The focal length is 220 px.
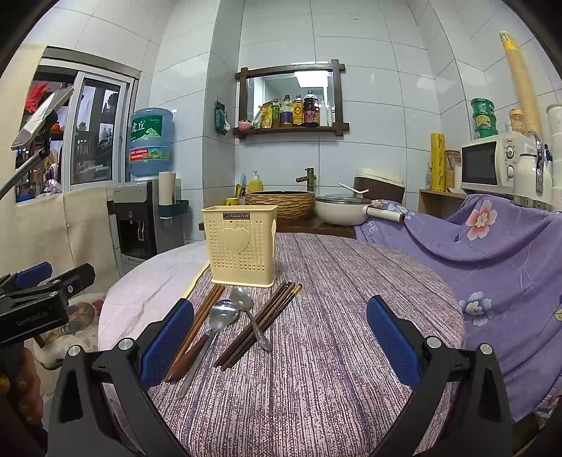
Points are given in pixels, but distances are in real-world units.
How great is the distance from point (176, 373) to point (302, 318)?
0.664ft

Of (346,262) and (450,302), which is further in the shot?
(346,262)

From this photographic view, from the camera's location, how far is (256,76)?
1.270 meters

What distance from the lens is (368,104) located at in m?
1.168

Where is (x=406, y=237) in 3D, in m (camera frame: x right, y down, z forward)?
(0.524, 0.004, 0.795)

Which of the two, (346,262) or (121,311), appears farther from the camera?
(346,262)

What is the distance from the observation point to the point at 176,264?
0.534 meters

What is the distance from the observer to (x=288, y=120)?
1241 mm

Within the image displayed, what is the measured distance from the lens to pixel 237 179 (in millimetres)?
1501

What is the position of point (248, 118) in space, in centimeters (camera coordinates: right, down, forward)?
(-23.8, -85.6, 138.8)

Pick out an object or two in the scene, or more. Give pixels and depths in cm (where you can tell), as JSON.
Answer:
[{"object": "pot", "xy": [341, 209], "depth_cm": 94.6}, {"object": "metal spoon", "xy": [246, 307], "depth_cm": 34.8}, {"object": "basin", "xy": [281, 203]}, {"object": "microwave", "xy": [492, 165]}, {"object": "wooden-handled spoon", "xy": [217, 322], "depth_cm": 30.1}, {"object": "purple striped cloth", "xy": [333, 298], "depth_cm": 37.5}]

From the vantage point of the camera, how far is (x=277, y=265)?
0.540m

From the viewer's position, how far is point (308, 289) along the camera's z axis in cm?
41.6

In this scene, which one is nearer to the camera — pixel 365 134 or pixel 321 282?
pixel 321 282

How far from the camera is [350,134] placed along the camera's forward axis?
1.257m

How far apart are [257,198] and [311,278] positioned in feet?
2.229

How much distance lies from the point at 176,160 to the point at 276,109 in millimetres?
715

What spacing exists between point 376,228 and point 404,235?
14.2 centimetres
